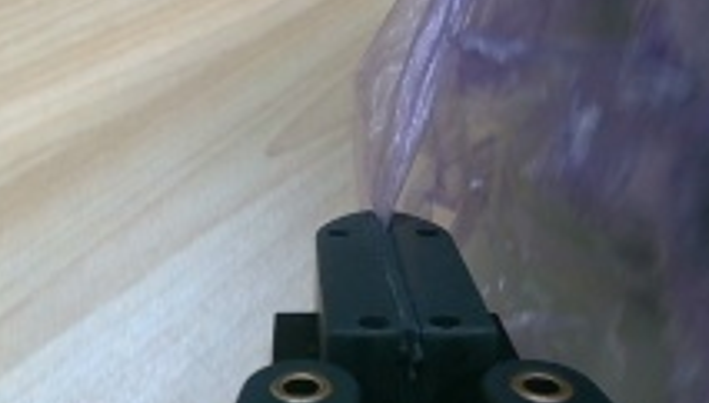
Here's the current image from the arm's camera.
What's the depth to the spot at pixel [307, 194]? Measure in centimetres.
Looks like 20.4 centimetres.
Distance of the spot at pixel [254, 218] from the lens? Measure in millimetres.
The spot at pixel [254, 218] sits about 195 millimetres away.
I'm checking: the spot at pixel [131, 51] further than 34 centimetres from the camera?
nope
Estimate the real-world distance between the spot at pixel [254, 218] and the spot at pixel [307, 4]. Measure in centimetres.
Estimated: 10.5 centimetres.
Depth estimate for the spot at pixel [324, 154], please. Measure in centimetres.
Its depth is about 21.7 centimetres.
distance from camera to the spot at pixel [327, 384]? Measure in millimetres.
Estimated at 75 millimetres.
